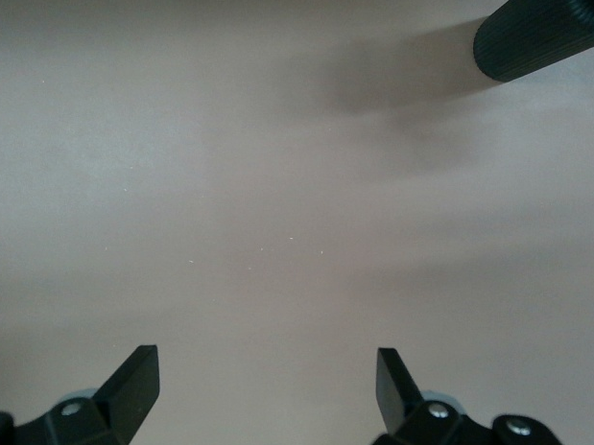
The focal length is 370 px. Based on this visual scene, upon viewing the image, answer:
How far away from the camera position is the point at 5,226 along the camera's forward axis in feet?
1.824

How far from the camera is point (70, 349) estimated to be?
58.6cm

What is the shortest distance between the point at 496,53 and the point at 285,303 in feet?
1.472

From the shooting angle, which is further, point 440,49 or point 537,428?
point 440,49

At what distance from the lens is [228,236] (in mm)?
557

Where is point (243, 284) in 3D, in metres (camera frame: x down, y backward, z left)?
(0.095, -0.569, 0.082)

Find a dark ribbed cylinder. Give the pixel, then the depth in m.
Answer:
(538,34), 0.389 m

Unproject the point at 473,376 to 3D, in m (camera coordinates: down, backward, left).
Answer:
(0.246, -0.590, -0.282)

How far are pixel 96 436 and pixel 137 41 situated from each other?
1.806 feet

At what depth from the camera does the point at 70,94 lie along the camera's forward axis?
0.527 meters

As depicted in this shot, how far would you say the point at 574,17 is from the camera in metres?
0.342

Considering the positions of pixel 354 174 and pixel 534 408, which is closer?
pixel 354 174

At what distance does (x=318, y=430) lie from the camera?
23.86 inches

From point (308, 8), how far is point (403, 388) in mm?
526

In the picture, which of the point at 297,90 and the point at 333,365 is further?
the point at 333,365

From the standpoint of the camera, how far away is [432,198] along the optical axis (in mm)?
548

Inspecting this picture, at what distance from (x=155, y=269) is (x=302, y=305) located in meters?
0.231

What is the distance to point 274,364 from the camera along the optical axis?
0.589 meters
